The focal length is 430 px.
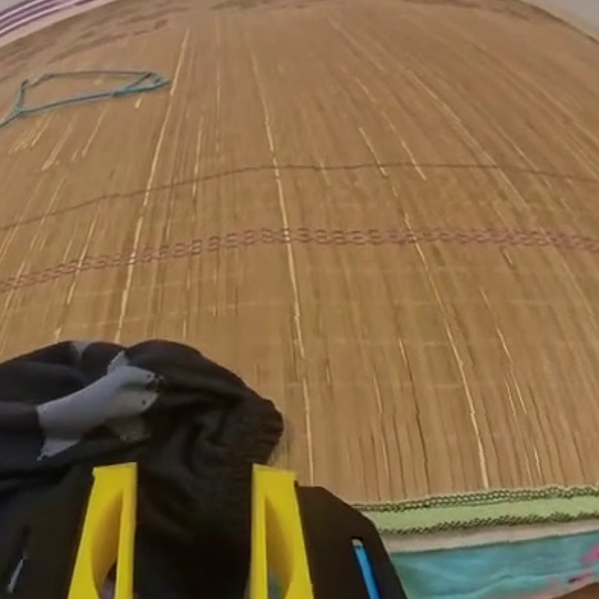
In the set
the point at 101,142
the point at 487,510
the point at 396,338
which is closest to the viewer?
the point at 487,510

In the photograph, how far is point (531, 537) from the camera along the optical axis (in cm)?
16.9

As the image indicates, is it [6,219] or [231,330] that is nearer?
[231,330]

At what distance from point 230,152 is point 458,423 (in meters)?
0.279

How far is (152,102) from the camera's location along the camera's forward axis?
489 millimetres

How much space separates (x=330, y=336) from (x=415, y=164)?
0.191 m

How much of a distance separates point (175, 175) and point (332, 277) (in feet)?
0.571

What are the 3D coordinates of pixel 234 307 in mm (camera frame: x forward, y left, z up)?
(238, 35, -4)

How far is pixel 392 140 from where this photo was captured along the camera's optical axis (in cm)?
37.2

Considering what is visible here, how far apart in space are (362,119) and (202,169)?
0.513ft

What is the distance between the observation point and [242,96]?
18.16 inches

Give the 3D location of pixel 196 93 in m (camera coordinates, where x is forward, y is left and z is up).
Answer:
(0.487, 0.100, 0.245)

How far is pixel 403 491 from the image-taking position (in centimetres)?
16.8

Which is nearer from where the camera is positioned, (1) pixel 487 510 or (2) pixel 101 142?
(1) pixel 487 510

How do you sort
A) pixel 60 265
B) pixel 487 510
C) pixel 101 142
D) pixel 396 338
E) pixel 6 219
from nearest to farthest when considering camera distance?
pixel 487 510 → pixel 396 338 → pixel 60 265 → pixel 6 219 → pixel 101 142

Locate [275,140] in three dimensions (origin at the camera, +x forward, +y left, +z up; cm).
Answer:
(37.7, 1.4, 13.8)

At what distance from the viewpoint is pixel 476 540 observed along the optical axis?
16.8cm

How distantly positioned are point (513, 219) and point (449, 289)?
0.098 metres

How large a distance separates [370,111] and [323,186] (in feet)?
0.481

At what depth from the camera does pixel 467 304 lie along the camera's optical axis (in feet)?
0.790

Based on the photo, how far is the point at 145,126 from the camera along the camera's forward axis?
43.7 cm

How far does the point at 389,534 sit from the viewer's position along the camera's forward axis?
0.532 feet

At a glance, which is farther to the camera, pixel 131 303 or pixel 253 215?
pixel 253 215
